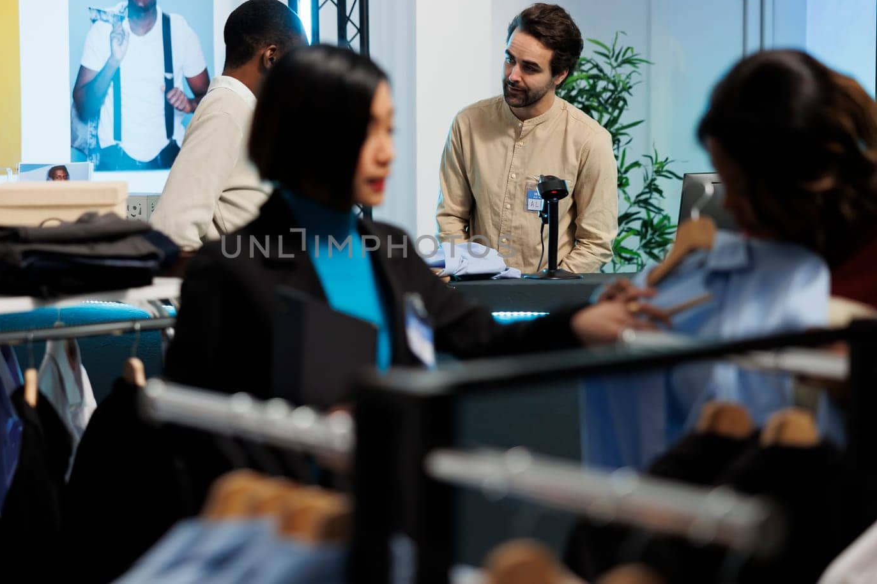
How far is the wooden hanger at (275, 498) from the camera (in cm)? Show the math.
Endpoints: (255, 492), (301, 492)
Physical span ≈ 4.5 cm
Span in pixels = 301 − 255 = 46 px
Focal length ≈ 1170 px
Distance from the camera = focal length × physical span ÷ span in pixels = 1170 × 4.5 ÷ 46 = 114.5 cm
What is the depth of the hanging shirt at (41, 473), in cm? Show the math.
Endpoints: (40, 391), (19, 583)
Physical span ≈ 33.4 cm
Span in pixels = √((40 − 19)² + (583 − 391)²) = 193 px
Distance from the camera = focal length × physical span ÷ span in pixels = 1170 × 33.4 ÷ 193 = 202.5 cm
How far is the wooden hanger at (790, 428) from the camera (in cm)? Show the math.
Endpoints: (760, 435), (820, 439)
Physical span ≈ 6.8 cm
Span in pixels = √((820 − 760)² + (439 − 435)²) = 60 px
Distance from the camera = focal length × physical span ÷ span in pixels = 1170 × 6.8 ÷ 60 = 132.6 cm
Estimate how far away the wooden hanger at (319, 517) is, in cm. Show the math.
Endpoints: (280, 522), (350, 522)
Physical span ≈ 6.6 cm
Span in pixels = 350 − 280 = 70 px
Distance from the camera = focal length × physical span ÷ span in pixels = 1170 × 6.6 ÷ 70 = 110.3 cm
